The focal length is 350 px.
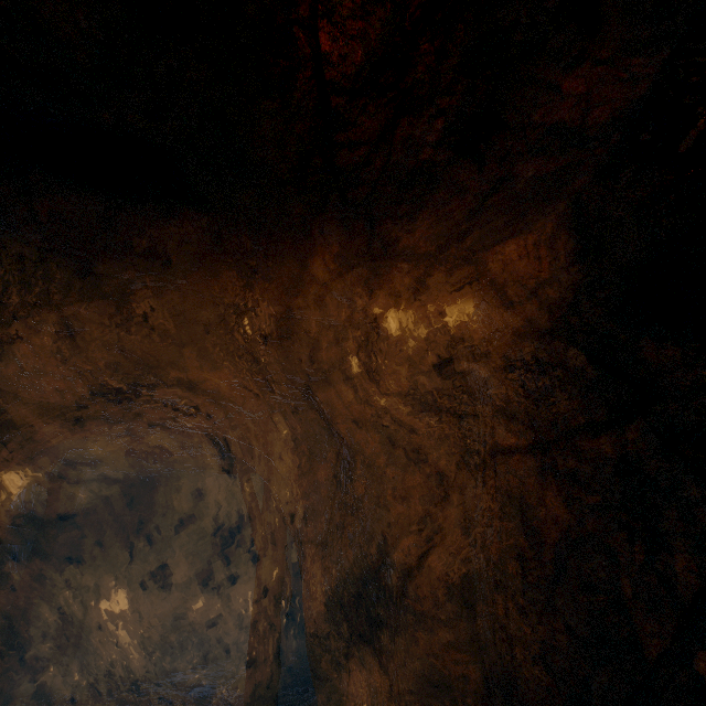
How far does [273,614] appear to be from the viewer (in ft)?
19.4

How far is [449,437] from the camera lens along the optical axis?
11.4 ft

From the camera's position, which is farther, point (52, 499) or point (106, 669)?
point (106, 669)

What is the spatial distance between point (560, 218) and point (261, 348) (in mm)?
2866

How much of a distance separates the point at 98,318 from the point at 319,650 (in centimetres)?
514

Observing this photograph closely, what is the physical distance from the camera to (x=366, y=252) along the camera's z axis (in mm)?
2523

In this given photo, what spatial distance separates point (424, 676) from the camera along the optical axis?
2852 millimetres

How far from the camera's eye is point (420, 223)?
2285 mm

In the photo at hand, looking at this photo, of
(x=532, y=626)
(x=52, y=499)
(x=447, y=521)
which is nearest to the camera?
(x=532, y=626)

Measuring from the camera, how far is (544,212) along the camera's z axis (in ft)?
7.63

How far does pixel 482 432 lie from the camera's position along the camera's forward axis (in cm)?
312

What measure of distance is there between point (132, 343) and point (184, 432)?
3.39 metres

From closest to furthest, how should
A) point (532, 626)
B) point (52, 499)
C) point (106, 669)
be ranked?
point (532, 626)
point (52, 499)
point (106, 669)

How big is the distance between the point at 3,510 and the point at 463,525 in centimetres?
644

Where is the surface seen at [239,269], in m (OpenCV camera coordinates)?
(-0.84, -0.62, 2.61)

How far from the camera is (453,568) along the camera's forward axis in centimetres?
300

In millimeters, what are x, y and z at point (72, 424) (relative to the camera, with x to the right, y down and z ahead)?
(-4421, 1120, 5559)

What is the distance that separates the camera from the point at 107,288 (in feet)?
9.60

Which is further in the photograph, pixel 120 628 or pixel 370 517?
pixel 120 628

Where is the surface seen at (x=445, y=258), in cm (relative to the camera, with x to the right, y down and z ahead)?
(67, -69, 258)

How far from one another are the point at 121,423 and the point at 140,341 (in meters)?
3.08

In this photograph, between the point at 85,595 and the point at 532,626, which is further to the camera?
the point at 85,595

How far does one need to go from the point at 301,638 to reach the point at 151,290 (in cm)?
1150
